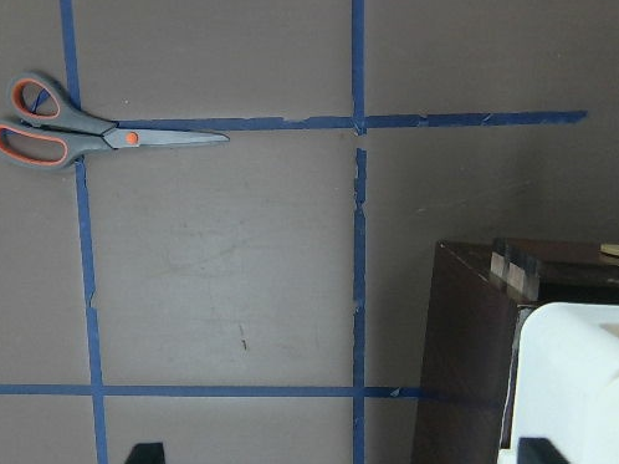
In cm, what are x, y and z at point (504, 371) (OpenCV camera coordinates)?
(10.9, 7.8, 32.3)

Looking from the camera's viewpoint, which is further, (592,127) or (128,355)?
(128,355)

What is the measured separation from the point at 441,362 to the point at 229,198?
0.221 m

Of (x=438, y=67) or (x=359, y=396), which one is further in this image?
(x=359, y=396)

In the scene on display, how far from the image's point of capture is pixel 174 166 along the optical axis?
1.613 feet

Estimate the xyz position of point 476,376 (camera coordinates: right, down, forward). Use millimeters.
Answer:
(106, 92, 367)

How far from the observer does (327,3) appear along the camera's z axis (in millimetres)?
468

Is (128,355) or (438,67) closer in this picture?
(438,67)

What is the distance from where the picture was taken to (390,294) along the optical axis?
504 millimetres

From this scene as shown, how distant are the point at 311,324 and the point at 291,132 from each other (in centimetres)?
16.8

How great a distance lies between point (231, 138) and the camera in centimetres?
48.6

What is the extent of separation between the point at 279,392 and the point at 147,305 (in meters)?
0.143

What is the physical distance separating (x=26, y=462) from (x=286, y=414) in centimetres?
25.6

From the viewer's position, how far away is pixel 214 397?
1.714ft

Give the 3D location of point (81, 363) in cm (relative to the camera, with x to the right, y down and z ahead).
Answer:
(-21.0, 12.1, 52.1)

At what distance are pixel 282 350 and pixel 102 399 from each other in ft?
0.578

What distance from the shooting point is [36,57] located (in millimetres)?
481

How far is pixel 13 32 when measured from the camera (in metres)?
0.478

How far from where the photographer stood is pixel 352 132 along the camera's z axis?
0.483 m

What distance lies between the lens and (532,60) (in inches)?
18.54

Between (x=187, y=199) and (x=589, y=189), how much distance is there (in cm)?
33.9
